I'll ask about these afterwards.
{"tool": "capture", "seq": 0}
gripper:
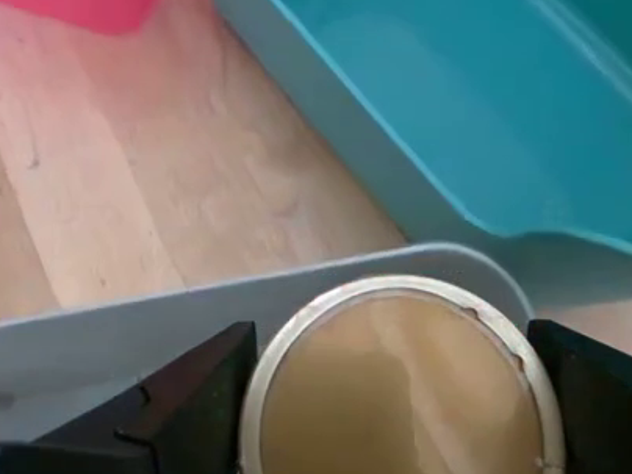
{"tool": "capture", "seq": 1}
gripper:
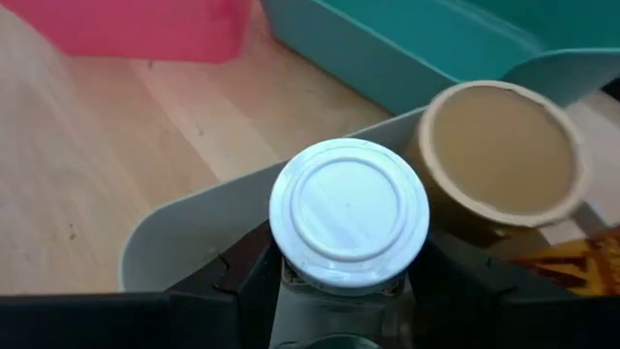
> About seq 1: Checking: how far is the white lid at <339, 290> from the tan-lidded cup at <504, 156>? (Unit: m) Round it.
0.08
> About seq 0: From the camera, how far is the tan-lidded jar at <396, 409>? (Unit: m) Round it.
0.09
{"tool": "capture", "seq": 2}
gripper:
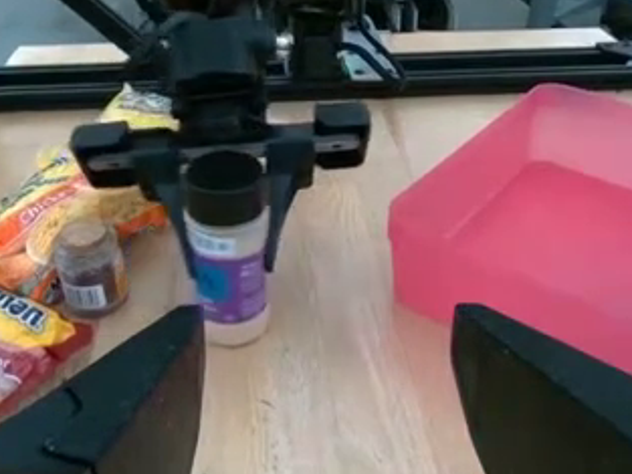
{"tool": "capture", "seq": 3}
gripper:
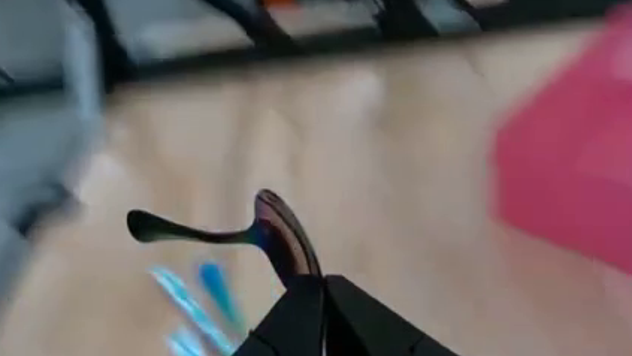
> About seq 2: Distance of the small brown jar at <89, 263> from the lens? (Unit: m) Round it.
0.39
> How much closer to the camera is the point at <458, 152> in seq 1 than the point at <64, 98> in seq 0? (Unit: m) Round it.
0.13
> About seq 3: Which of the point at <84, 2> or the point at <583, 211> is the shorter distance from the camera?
point at <583, 211>
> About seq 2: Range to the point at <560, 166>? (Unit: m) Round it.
0.58
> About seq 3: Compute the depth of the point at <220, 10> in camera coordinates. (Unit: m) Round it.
0.57
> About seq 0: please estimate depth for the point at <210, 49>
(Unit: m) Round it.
0.25
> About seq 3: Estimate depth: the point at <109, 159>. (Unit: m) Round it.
0.50
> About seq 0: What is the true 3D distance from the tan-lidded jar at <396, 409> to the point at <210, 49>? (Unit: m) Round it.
0.22
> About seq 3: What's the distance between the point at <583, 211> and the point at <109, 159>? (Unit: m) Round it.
0.43
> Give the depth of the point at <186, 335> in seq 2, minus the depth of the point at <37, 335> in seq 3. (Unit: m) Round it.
-0.23
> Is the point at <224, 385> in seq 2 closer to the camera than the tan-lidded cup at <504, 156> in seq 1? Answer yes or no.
no
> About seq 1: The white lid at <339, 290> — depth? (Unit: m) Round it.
0.08
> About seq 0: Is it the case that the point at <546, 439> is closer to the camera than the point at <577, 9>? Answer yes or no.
yes
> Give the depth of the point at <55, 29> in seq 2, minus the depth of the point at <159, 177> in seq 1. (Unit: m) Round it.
2.63
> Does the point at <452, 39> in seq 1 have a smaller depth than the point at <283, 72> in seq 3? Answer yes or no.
yes
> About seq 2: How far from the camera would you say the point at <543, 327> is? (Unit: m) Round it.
0.37
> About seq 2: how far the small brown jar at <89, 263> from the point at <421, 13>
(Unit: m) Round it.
2.08
